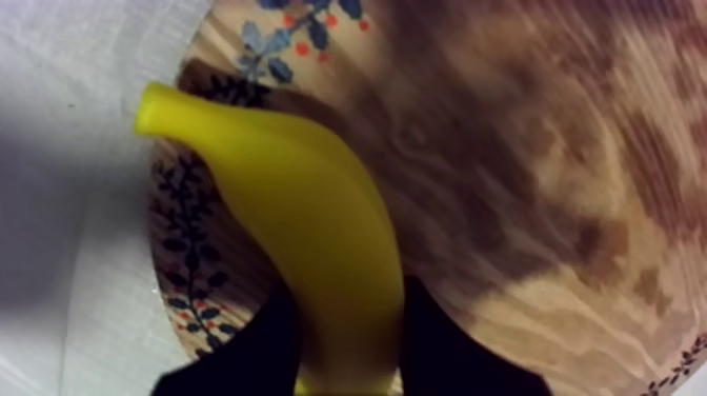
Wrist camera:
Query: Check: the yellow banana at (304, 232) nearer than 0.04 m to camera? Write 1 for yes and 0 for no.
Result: 0
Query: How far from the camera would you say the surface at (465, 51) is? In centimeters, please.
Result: 10.4 cm.
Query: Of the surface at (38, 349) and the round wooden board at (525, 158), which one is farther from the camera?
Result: The surface at (38, 349).
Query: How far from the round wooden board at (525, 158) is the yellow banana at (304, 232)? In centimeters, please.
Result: 7.2 cm.
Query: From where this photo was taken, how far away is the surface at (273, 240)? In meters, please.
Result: 0.099 m.
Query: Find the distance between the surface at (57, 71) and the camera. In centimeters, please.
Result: 9.9 cm.
